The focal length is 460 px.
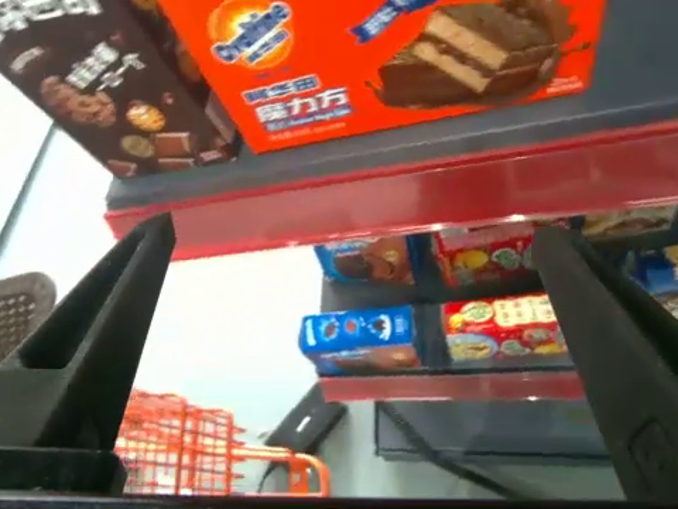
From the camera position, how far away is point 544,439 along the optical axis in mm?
810

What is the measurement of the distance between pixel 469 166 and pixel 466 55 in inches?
1.76

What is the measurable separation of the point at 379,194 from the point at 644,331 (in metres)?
0.141

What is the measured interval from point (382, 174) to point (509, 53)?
69 millimetres

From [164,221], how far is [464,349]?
42.6 cm

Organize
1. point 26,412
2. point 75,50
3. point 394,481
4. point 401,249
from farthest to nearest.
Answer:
point 394,481
point 401,249
point 75,50
point 26,412

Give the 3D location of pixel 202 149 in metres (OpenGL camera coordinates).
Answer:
(-0.069, 0.053, -0.233)

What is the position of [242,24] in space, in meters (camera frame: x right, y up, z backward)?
(-0.037, 0.088, -0.177)

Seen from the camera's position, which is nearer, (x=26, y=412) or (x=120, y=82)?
(x=26, y=412)

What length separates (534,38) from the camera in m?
0.179

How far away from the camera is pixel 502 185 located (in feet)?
0.681

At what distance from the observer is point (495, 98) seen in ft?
0.663

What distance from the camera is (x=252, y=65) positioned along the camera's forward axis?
0.630ft

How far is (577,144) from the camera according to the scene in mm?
193

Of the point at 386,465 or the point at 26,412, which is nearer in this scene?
the point at 26,412

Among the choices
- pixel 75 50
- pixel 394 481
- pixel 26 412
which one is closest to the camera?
pixel 26 412

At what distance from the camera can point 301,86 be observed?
7.89 inches

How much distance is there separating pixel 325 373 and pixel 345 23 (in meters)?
0.437

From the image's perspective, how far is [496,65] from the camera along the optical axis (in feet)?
0.620

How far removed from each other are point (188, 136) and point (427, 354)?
388 millimetres

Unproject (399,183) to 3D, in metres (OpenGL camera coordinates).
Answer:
(0.027, 0.033, -0.215)

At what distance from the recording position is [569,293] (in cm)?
10.9

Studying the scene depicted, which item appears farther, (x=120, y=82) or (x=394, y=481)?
(x=394, y=481)
